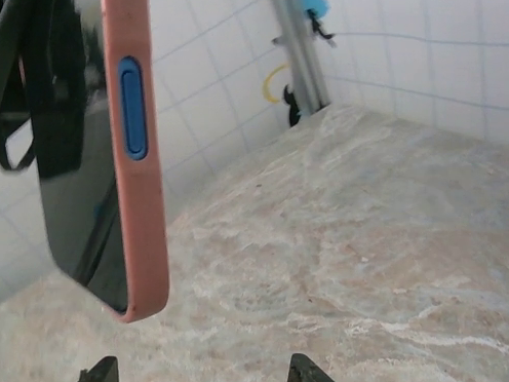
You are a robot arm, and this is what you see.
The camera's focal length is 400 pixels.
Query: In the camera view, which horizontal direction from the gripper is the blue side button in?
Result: left
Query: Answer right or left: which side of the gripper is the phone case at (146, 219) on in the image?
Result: left
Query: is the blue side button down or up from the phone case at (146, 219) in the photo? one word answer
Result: up
